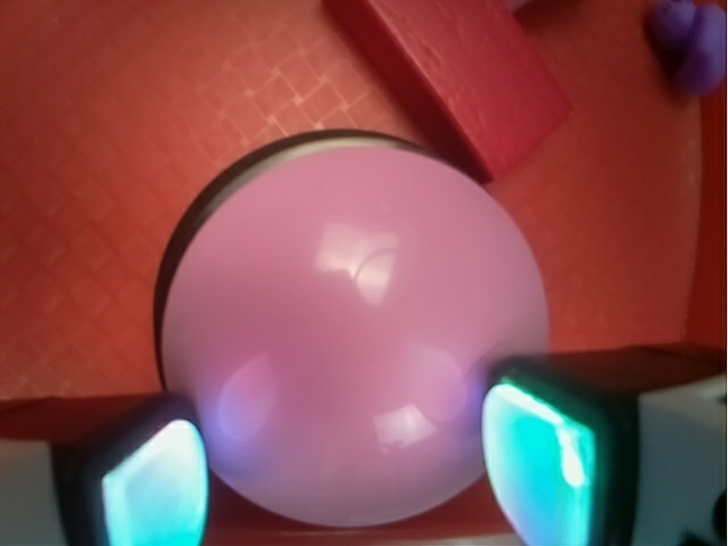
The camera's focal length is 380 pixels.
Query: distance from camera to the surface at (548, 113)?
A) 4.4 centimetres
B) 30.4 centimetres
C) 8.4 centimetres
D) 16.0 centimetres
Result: C) 8.4 centimetres
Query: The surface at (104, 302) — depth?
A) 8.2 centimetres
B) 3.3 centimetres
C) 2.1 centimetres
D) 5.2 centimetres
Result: A) 8.2 centimetres
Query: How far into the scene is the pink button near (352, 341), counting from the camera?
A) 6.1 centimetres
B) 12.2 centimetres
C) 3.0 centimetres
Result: A) 6.1 centimetres
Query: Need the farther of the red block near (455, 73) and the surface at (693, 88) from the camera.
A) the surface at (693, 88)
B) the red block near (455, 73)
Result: A) the surface at (693, 88)
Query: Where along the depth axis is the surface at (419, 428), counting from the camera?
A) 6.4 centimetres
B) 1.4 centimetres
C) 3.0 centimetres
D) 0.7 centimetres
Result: A) 6.4 centimetres
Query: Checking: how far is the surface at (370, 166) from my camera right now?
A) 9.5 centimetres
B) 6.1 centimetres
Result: B) 6.1 centimetres
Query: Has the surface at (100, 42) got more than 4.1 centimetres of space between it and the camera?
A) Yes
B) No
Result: A) Yes
